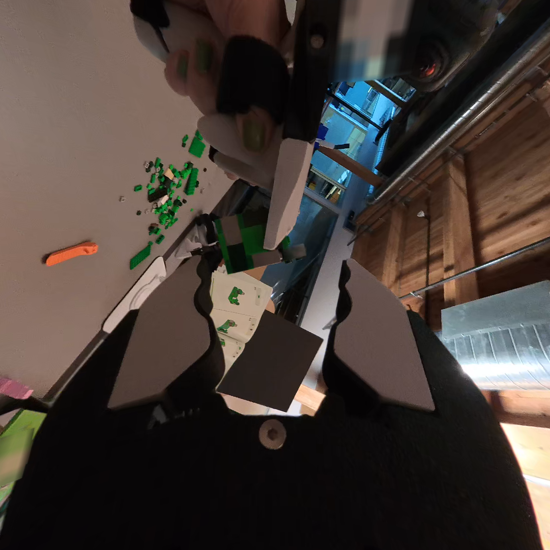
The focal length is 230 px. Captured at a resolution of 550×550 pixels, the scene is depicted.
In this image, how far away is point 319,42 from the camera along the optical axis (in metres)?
0.10

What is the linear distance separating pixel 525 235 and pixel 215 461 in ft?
12.47

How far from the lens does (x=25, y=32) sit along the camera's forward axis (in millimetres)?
171

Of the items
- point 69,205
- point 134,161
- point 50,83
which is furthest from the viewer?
point 134,161

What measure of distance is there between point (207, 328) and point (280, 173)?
3.08 inches

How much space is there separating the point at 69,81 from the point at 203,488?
0.33m

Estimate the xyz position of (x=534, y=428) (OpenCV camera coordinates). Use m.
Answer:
(1.755, 1.040, 1.561)

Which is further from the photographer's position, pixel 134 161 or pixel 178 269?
pixel 134 161

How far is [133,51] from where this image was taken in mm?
257

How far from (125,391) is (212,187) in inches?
30.38

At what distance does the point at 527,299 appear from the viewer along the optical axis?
145.2 cm

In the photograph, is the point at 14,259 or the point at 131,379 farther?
the point at 14,259

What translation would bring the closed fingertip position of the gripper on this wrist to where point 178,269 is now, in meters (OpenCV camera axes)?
(-0.046, 0.007, -0.033)

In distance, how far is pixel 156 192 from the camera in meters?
0.44

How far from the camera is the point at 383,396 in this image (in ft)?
0.20

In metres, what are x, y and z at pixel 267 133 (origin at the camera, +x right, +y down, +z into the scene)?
(-0.004, -0.068, 0.110)

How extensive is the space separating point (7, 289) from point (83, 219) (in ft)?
0.38

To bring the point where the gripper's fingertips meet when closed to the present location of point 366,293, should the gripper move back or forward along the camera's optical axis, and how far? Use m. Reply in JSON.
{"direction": "back", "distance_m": 0.046}

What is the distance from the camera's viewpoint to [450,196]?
3.49 metres

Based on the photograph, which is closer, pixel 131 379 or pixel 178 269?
pixel 131 379

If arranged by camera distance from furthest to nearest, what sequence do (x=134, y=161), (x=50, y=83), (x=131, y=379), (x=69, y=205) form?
1. (x=134, y=161)
2. (x=69, y=205)
3. (x=50, y=83)
4. (x=131, y=379)

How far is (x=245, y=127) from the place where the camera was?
4.29 inches

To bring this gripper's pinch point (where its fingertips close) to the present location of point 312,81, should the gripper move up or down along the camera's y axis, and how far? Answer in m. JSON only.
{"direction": "up", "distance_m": 0.071}

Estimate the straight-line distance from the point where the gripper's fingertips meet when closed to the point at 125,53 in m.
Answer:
0.30

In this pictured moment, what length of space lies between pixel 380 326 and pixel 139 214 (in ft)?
1.56

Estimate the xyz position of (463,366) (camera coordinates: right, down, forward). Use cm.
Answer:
(132.8, 64.1, 162.2)

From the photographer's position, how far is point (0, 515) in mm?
362
